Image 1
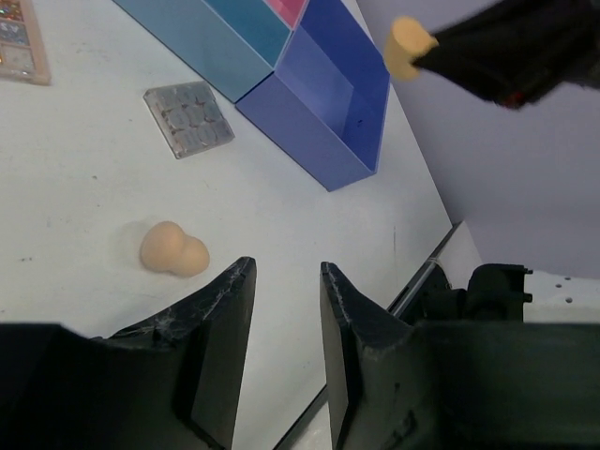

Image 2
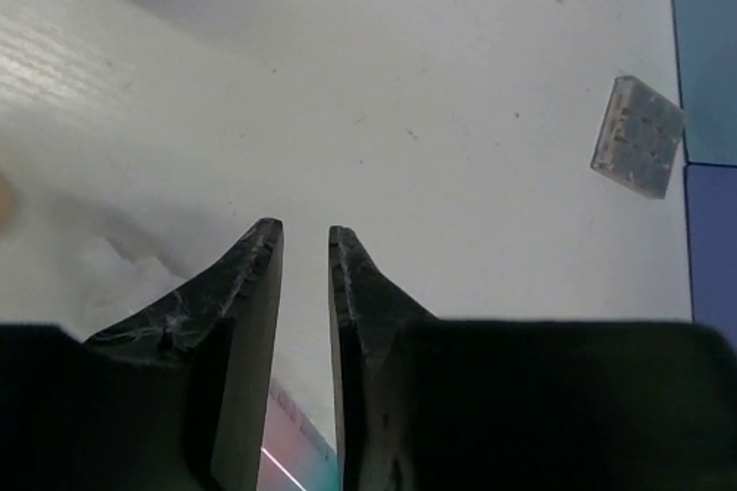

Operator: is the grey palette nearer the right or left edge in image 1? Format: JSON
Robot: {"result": "left"}
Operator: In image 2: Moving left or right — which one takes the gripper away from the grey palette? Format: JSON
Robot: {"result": "left"}
